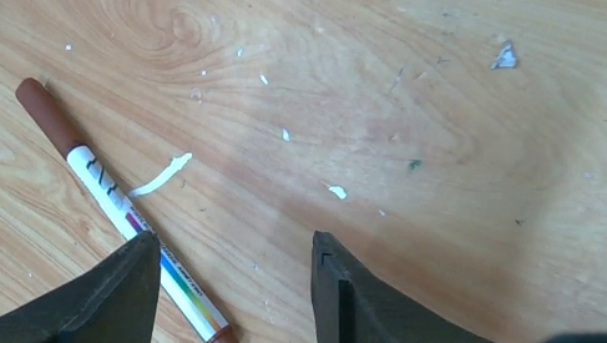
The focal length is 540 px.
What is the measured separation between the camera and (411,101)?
166mm

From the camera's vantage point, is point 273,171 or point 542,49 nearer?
point 542,49

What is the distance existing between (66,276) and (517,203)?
0.178m

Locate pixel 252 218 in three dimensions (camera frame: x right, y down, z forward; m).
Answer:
(-0.018, 0.017, 0.187)

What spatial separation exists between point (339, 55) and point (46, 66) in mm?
134

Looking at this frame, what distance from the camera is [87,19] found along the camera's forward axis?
0.216 m

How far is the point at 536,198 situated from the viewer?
15.3cm

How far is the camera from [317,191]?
17.8 cm

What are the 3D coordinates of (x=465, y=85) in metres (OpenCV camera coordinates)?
(0.047, -0.025, 0.160)

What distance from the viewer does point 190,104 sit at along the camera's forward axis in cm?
19.6

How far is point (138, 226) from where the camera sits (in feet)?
0.646

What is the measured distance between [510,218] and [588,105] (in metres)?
0.036

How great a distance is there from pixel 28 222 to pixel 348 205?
0.149 m

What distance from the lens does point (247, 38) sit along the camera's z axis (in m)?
0.187

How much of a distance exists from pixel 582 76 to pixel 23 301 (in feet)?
0.767

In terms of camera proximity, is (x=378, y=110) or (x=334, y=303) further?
(x=378, y=110)

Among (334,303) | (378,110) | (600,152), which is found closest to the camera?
(334,303)

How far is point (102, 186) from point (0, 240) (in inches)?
3.02

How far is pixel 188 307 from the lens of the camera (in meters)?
0.187

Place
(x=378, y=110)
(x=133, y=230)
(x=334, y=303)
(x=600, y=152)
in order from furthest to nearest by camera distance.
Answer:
(x=133, y=230) → (x=378, y=110) → (x=600, y=152) → (x=334, y=303)

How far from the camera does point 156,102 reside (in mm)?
202

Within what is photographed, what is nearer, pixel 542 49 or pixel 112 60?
pixel 542 49

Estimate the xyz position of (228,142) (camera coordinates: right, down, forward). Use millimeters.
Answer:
(-27, -10, 190)
